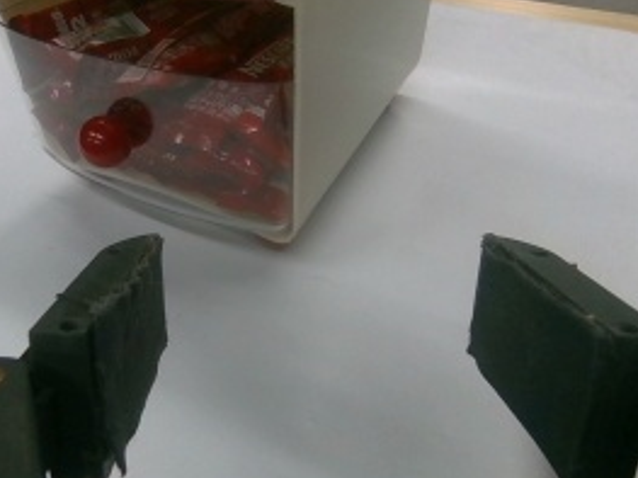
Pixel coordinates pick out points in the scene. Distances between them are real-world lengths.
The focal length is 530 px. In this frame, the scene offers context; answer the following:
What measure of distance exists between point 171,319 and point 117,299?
0.119 metres

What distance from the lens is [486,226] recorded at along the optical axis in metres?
0.229

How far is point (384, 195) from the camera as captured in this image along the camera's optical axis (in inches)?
9.50

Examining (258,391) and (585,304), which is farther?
(258,391)

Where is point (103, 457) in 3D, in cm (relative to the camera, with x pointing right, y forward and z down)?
(-2.9, 6.8, 2.9)

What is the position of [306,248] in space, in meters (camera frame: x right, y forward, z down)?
(-0.005, 0.215, 0.004)

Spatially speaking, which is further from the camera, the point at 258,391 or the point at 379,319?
the point at 379,319

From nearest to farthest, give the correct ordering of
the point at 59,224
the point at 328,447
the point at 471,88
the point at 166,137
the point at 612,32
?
the point at 328,447
the point at 166,137
the point at 59,224
the point at 471,88
the point at 612,32

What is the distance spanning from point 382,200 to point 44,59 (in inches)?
5.79

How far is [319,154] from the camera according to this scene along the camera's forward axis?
0.185m

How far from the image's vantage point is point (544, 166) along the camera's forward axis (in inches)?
10.33

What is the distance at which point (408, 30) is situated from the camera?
247 millimetres

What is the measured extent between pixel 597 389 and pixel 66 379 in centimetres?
6.8

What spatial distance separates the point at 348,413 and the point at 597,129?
21.4 centimetres

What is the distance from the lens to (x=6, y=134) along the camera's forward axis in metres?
0.267

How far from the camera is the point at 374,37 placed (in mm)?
203

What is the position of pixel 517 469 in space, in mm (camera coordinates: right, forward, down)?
(56, 157, 66)

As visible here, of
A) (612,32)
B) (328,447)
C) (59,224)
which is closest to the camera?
(328,447)

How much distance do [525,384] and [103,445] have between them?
0.063 metres

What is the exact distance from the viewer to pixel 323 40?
0.155 m

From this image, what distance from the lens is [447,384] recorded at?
0.573 feet
